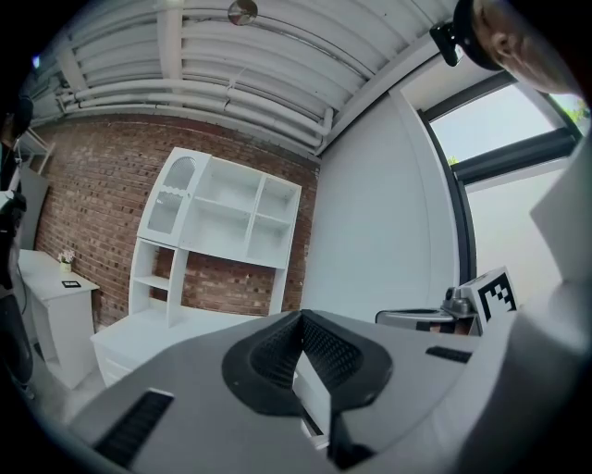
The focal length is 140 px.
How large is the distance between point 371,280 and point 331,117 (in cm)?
152.1

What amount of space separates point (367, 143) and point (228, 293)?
1604 millimetres

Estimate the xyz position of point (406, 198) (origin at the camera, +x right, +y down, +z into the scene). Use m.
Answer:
(0.527, -0.190, 0.557)

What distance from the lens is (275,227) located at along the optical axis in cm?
109.2

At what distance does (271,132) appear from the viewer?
1169 millimetres

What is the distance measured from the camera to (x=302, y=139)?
1.187 meters

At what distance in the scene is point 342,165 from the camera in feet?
3.719

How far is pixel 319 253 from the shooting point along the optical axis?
3.822 feet

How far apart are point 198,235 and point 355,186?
1.201 m

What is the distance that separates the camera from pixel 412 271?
0.474m

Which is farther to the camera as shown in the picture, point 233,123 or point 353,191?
point 233,123

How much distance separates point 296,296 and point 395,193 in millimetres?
1134

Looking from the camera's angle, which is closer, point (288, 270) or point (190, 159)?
point (190, 159)

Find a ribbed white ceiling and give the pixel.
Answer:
(232, 64)

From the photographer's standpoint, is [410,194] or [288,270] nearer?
[410,194]

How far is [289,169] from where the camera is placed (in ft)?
4.556

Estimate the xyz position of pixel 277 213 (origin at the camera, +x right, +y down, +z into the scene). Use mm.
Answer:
(-167, -215, 1194)

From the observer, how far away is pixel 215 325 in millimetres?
776
